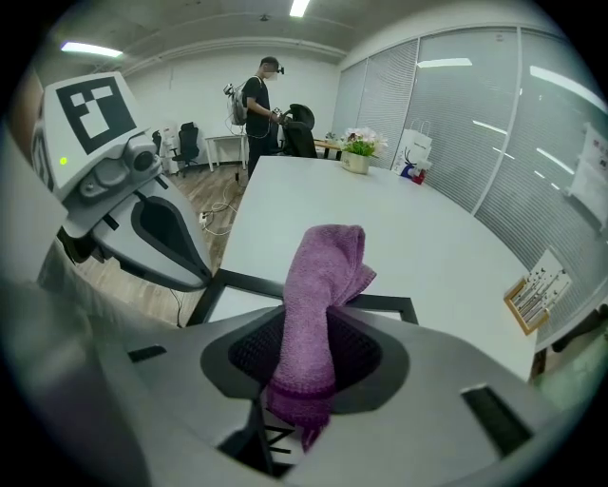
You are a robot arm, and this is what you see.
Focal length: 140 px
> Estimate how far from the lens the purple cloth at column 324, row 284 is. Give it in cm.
It's roughly 10.8 cm from the lens.
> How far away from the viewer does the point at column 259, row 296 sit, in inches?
Roughly 5.0 in from the viewpoint.
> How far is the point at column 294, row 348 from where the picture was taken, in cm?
8.2 cm or so.
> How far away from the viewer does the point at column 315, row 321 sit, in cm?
It's roughly 9.4 cm from the lens.
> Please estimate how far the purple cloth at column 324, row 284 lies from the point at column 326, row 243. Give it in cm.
Just about 3.9 cm.
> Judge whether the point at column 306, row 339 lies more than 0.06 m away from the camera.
Yep
